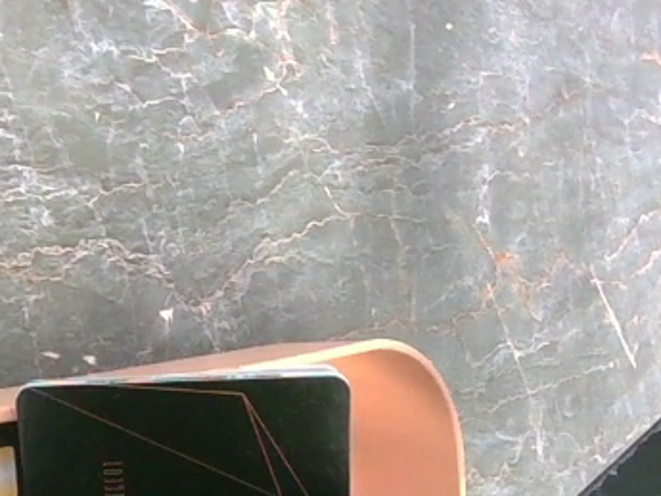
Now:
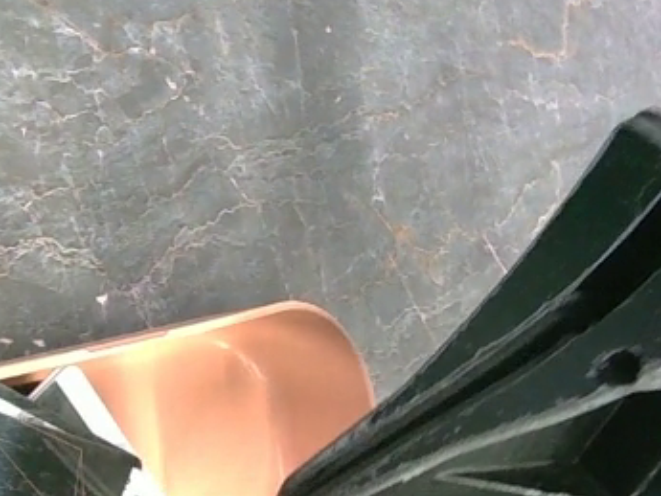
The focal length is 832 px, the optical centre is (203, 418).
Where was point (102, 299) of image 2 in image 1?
[166, 314]
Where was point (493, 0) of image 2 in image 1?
[630, 8]
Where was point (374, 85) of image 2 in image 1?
[492, 92]
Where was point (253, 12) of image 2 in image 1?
out of view
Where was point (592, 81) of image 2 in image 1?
out of view
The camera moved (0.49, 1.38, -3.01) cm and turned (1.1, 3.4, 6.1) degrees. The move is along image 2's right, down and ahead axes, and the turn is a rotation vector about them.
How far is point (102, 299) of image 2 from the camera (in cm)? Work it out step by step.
Match in image 1: (166, 314)
Lens distortion: small
Without the rotation = (166, 314) rotated by (-1.1, -3.4, -6.1) degrees = (107, 337)
Parallax in y = 337 - 299 = 38 px
Pixels from centre = 337 - 418 = -81 px
Depth = (focal length * move down - pixels from centre * move ahead) / parallax = (832 * 1.38 - (-81) * (-3.01)) / 38 = (1148.16 - 243.81) / 38 = 904.35 / 38 = 23.8 cm
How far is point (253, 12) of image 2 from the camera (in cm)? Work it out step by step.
Match in image 1: out of view, so can't triangulate
Depth by eye ≈ 29.7 cm
